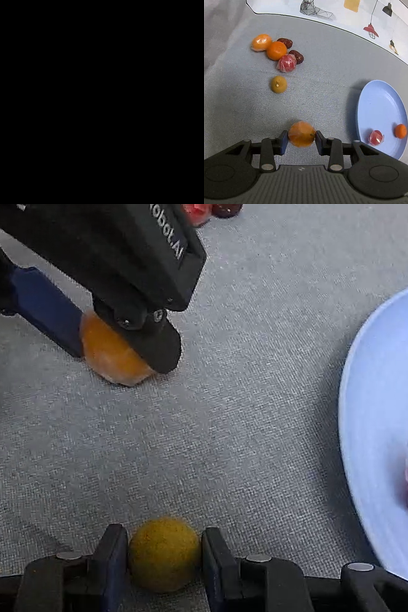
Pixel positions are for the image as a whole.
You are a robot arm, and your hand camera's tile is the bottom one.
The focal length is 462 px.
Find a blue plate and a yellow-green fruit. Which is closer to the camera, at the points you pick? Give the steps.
Blue plate: at (404, 362), depth ≈ 19.7 cm
Yellow-green fruit: at (162, 552), depth ≈ 12.6 cm
Compare the depths: 12.6 < 19.7
Closer: yellow-green fruit
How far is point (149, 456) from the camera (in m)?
0.195
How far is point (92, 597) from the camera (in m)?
0.091
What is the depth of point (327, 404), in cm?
19.7
